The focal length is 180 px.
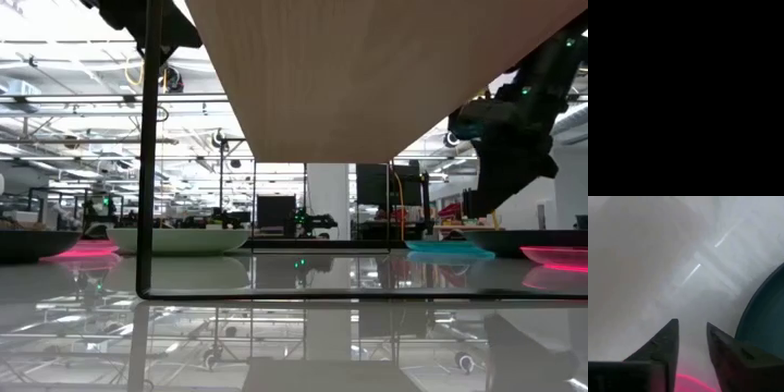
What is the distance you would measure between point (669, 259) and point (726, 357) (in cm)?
11.4

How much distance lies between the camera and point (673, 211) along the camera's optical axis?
0.553 ft

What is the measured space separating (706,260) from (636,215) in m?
0.085

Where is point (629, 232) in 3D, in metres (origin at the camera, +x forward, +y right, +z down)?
(0.174, -0.057, -0.062)

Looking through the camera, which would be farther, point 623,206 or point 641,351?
point 623,206

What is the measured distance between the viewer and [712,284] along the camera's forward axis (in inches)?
6.30

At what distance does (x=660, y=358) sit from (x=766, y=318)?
120 millimetres

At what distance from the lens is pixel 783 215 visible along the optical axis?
15.5 cm

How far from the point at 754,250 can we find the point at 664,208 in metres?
0.093

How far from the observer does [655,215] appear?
0.171 meters

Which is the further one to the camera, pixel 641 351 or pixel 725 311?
pixel 725 311

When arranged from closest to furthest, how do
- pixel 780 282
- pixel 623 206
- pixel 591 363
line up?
pixel 591 363 → pixel 780 282 → pixel 623 206

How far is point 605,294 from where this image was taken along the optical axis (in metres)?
0.173

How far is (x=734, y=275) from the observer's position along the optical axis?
6.22 inches

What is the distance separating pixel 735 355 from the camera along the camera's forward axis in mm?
67

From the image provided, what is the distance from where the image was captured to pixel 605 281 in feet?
0.571

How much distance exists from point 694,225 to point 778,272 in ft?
0.273

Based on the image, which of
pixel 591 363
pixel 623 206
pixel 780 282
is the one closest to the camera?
pixel 591 363

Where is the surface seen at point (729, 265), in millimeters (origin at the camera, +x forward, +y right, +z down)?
(159, 38, -25)

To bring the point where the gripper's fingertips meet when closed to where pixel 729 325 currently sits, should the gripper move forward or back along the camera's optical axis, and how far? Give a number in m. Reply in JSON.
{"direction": "forward", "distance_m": 0.048}

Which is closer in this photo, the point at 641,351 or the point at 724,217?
the point at 641,351

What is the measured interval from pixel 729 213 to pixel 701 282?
0.067 metres

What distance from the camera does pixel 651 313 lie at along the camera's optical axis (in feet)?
0.545

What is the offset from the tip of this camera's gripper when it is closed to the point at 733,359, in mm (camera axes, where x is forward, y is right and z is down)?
(-42, 15, 6)

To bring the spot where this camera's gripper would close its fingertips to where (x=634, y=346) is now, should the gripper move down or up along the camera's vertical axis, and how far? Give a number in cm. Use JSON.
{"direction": "down", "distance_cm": 3.2}

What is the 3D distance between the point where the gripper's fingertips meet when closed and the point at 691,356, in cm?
6.2

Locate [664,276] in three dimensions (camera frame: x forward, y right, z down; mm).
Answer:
(166, -21, -17)
